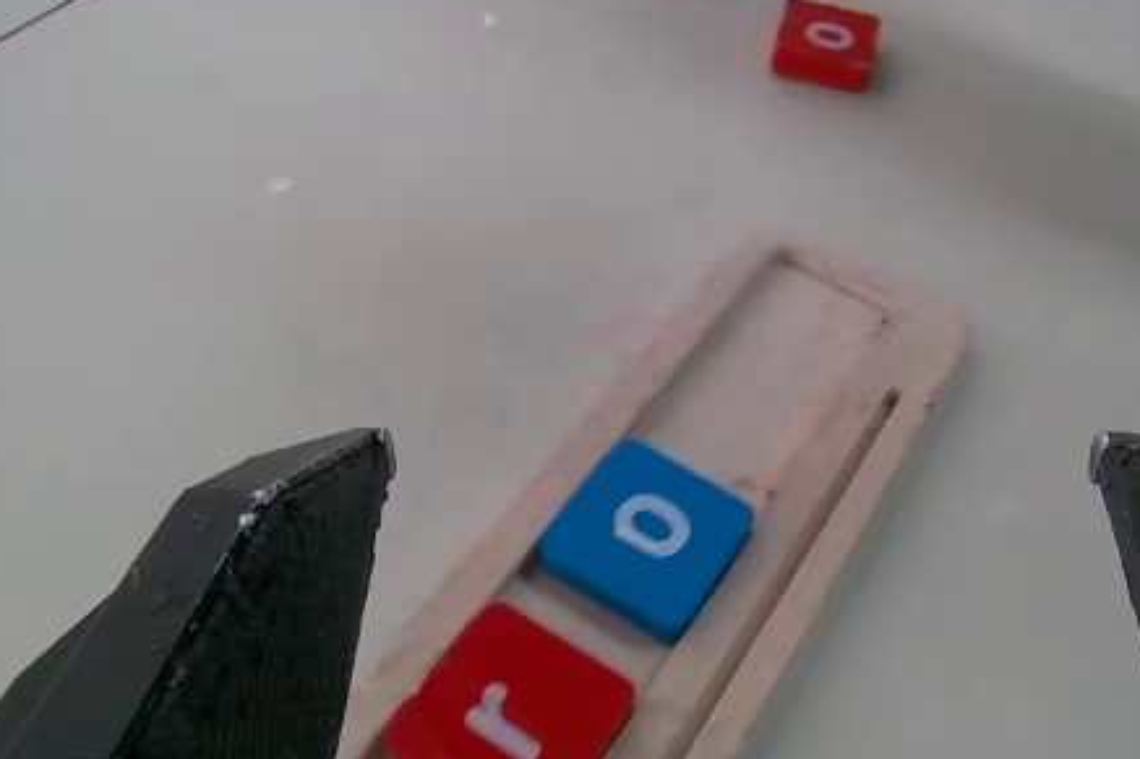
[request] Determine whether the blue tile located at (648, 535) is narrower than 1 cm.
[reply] no
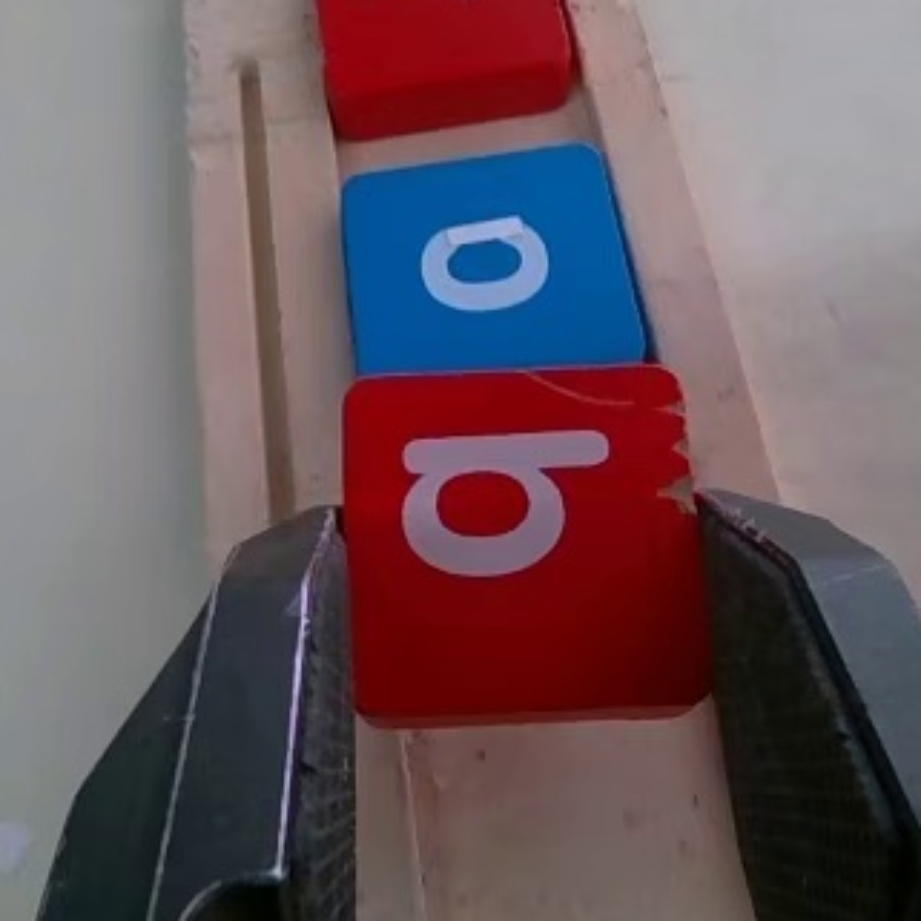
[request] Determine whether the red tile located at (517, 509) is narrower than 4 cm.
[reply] yes
